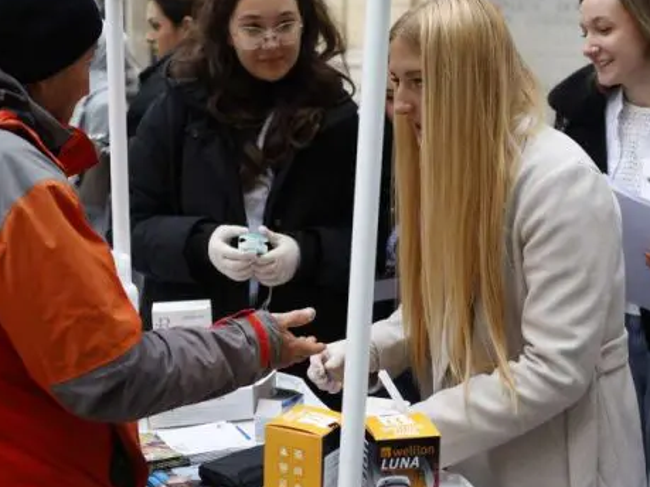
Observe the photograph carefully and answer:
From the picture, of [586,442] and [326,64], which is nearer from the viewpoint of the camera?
[586,442]

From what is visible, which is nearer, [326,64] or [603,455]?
[603,455]

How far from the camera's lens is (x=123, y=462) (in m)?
1.33

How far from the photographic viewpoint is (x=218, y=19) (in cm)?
217

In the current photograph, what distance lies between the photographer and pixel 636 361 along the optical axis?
211 cm

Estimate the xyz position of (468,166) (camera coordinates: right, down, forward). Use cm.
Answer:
(21, -12, 134)

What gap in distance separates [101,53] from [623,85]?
168 cm

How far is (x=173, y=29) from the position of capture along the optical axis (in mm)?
3025

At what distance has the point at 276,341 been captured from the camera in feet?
4.37

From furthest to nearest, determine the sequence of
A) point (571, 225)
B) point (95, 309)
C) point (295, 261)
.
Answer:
point (295, 261)
point (571, 225)
point (95, 309)

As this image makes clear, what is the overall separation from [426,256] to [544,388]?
269mm

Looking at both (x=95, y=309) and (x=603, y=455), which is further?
(x=603, y=455)

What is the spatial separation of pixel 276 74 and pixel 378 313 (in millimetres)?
707

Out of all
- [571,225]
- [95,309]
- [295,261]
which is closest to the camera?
[95,309]

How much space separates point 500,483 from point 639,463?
230 mm

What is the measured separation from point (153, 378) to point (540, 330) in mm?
573

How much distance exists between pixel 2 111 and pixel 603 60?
163cm

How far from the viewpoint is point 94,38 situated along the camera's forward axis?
4.22 ft

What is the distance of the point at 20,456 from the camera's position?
3.83 ft

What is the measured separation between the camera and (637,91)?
2.29 metres

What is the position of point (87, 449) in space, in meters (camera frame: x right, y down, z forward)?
(-0.33, 0.28, 1.23)

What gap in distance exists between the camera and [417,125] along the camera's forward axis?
4.94 feet

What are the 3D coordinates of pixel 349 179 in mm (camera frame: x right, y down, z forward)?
(59, -159, 2196)
